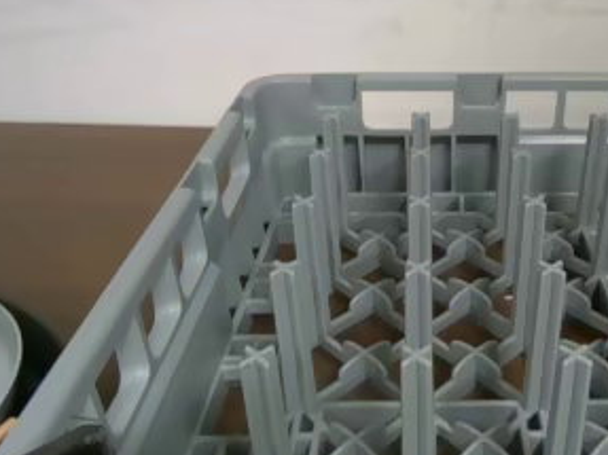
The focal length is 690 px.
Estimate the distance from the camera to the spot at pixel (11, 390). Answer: Close to 35.2 cm.
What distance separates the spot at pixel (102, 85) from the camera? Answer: Somewhere near 67.5 cm.
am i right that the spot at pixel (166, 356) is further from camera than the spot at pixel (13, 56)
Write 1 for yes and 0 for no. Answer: 0
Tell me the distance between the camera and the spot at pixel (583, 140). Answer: About 45.2 cm from the camera.
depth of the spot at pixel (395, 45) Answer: It's about 58.8 cm away.
